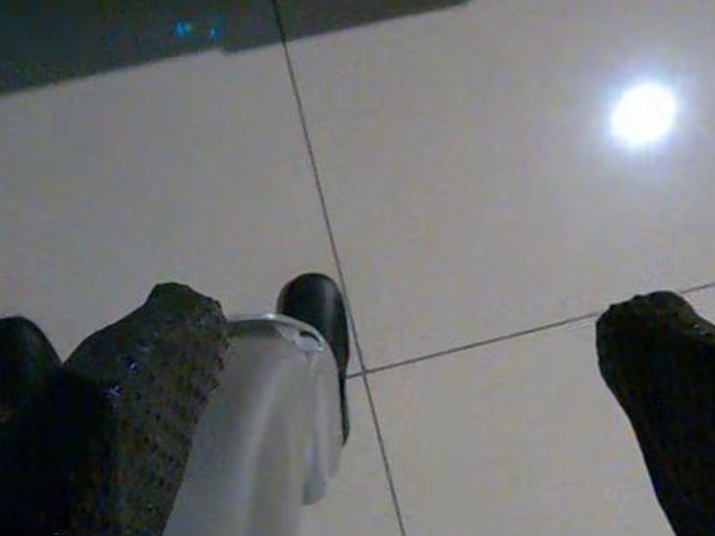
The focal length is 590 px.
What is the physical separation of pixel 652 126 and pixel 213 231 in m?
0.491

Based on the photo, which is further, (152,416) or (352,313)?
(352,313)

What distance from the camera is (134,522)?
71 millimetres

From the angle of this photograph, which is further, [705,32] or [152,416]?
[705,32]

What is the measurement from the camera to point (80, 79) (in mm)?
626

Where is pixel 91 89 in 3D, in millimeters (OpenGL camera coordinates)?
(-277, 186, -625)

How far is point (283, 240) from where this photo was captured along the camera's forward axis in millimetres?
634

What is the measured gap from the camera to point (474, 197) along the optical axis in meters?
0.635

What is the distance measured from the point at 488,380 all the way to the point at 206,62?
0.453 meters

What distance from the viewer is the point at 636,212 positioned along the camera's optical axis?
0.641m

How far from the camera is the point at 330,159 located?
0.632 m

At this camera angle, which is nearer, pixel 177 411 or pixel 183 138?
pixel 177 411

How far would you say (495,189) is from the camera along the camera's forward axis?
63.5cm

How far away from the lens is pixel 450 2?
627 millimetres

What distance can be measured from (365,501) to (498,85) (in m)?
0.471

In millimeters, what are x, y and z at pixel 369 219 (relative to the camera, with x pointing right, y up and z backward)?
(13, 52, -634)

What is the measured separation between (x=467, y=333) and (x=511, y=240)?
112mm

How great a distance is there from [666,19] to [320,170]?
0.414 metres

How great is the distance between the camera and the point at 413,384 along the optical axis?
640 mm

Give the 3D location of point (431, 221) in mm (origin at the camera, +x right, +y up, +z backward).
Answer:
(79, 51, -635)

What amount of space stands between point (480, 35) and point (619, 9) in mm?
157
